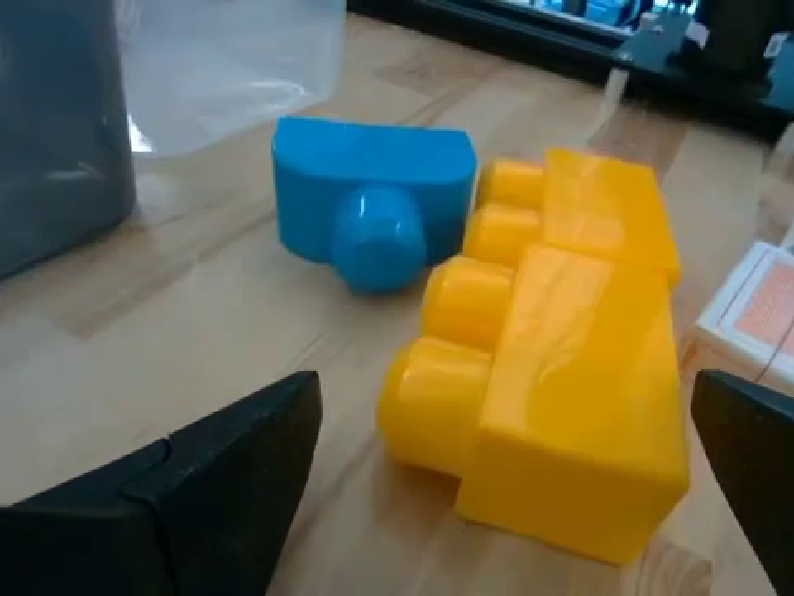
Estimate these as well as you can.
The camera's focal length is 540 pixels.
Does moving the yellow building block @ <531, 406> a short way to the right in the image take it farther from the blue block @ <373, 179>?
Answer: yes
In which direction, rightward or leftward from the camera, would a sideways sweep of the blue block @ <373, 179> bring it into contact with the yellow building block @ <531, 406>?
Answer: rightward
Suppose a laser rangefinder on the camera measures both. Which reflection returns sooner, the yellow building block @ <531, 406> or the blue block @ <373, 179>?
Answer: the yellow building block
